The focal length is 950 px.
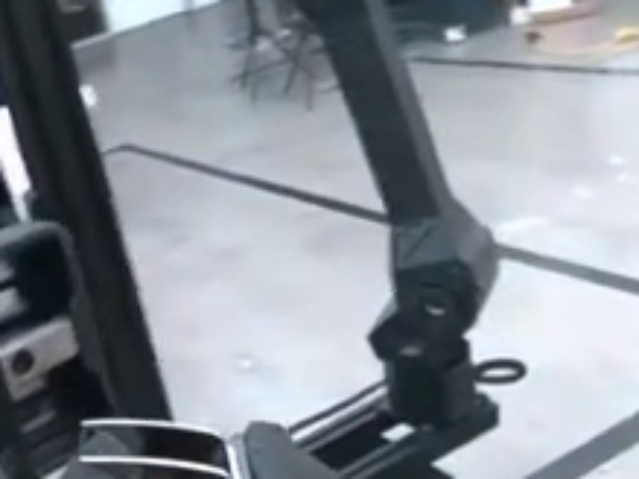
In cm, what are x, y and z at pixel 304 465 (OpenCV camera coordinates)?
(-0.2, 2.2, 9.3)

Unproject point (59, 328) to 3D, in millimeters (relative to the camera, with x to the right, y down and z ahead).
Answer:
(-60, 21, 213)

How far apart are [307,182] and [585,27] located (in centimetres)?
239.0

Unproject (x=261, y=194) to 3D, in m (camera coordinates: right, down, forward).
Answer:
(-0.259, -0.186, 4.028)

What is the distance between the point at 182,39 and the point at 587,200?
321.3cm

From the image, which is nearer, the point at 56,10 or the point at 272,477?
the point at 272,477

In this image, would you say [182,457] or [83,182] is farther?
[83,182]

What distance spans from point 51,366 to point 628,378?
2335 mm

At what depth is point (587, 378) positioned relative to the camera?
2418 mm

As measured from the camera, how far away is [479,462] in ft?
7.040

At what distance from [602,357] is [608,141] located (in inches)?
65.77

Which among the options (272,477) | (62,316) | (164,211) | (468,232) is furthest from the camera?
(164,211)

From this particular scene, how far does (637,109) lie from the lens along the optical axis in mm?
4297

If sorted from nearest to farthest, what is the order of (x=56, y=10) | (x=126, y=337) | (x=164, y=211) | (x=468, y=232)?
(x=56, y=10)
(x=126, y=337)
(x=468, y=232)
(x=164, y=211)

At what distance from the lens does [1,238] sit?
20.7 centimetres

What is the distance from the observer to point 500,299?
112.89 inches

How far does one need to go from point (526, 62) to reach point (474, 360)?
186.26 inches

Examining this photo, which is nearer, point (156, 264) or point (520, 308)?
point (520, 308)

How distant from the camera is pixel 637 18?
224.84 inches

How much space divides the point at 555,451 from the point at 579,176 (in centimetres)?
172.9

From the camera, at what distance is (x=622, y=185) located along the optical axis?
3.533 meters

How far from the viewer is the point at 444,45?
5731mm

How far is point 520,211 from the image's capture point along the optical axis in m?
3.457
